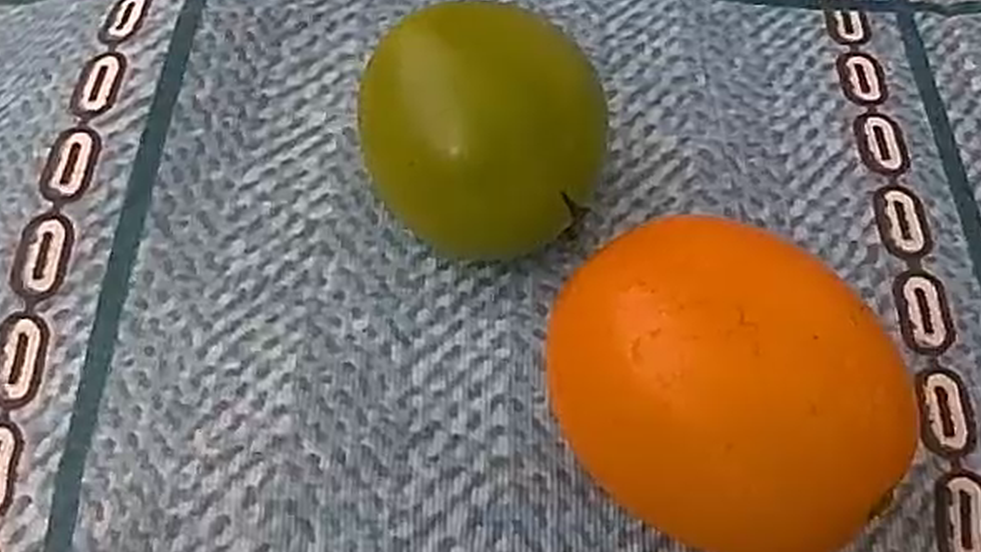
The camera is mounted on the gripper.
Input: After a 90-degree counterclockwise rotation of the image, is the large orange fruit at x=732, y=389 positioned below or above the green tomato at x=481, y=128?
Output: above
Input: Setting something down next to the green tomato at x=481, y=128 but not between the green tomato at x=481, y=128 and the large orange fruit at x=732, y=389, which side of the green tomato at x=481, y=128 should it go, left or right?
Output: left
